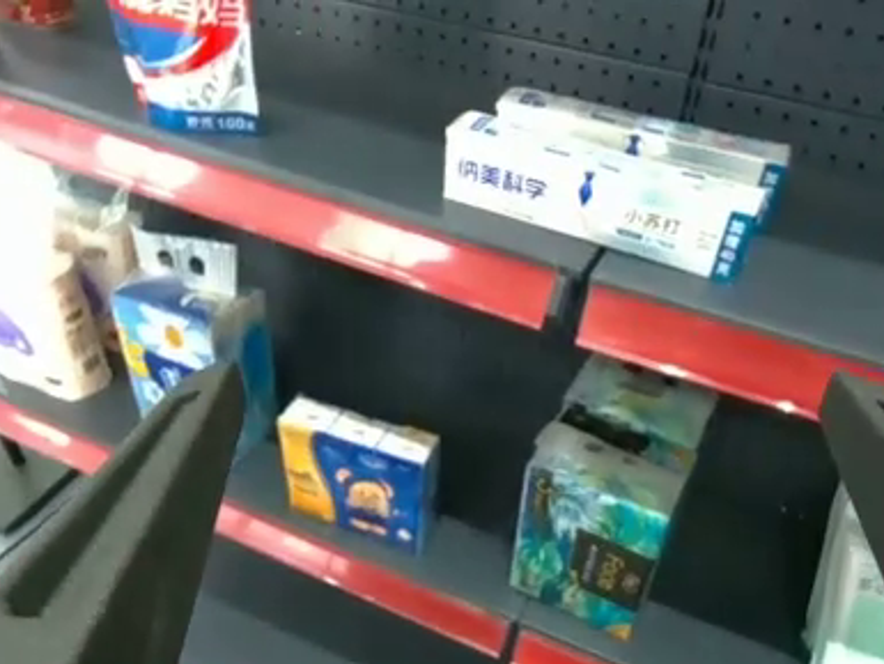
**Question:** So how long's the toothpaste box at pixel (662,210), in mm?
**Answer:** Approximately 217 mm.

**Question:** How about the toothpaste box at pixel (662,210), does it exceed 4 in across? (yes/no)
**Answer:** No.

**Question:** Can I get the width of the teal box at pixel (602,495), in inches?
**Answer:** Approximately 5.2 in.

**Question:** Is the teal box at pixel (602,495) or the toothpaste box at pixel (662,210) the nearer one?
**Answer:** The toothpaste box.

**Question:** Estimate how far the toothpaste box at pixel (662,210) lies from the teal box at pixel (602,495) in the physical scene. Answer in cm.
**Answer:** Approximately 25.4 cm.

